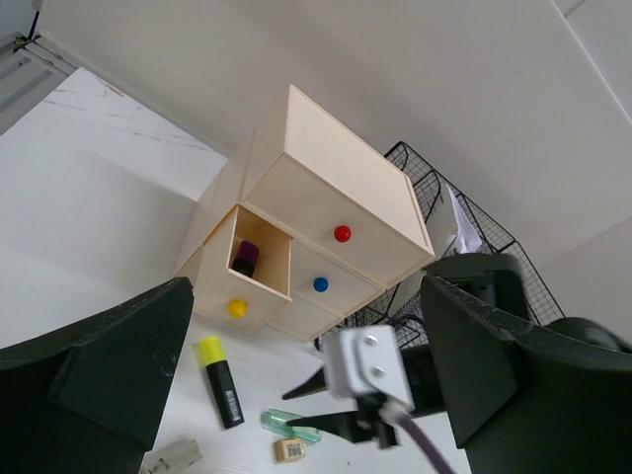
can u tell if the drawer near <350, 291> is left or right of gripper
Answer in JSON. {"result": "right"}
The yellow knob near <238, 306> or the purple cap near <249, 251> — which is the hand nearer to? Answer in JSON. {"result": "yellow knob"}
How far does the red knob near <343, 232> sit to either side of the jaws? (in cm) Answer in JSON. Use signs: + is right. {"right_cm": 3}
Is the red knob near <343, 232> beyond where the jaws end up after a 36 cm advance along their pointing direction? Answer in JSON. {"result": false}
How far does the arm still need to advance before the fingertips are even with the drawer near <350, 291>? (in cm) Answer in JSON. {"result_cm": 19}
